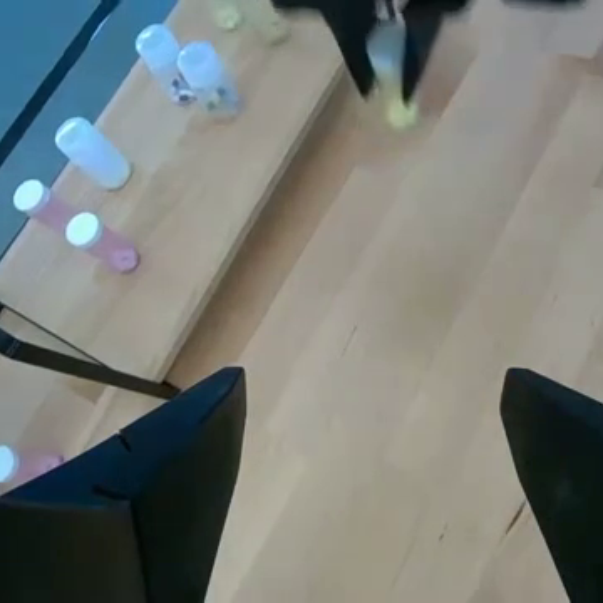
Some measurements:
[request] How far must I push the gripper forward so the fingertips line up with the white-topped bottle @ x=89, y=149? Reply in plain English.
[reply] For the fingertips to be even with the white-topped bottle @ x=89, y=149, the arm must advance 35.5 cm.
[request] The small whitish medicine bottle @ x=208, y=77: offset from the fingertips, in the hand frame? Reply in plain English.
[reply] The gripper-frame move from the fingertips to the small whitish medicine bottle @ x=208, y=77 is 10.3 cm left, 8.0 cm up and 36.9 cm forward.
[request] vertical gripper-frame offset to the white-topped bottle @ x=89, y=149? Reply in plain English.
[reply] In the eye-in-hand camera, the up/down gap between the gripper's aim and the white-topped bottle @ x=89, y=149 is 2.6 cm up.
